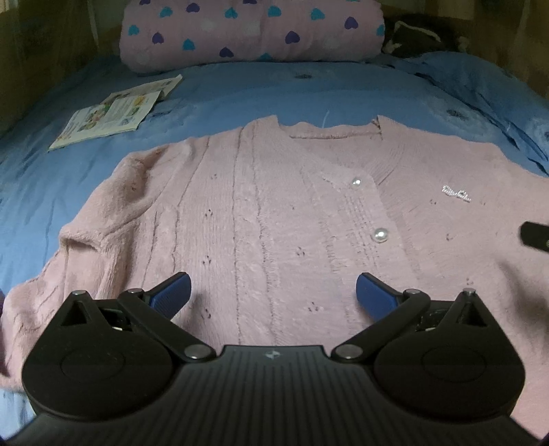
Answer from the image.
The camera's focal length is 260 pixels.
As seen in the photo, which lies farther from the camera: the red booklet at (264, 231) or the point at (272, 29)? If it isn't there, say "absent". absent
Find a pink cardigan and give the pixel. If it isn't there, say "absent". (274, 219)
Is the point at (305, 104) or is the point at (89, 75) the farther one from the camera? point at (89, 75)
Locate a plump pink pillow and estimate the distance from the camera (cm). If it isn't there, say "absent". (250, 31), 61.5cm
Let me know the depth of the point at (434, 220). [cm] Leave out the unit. 21.9
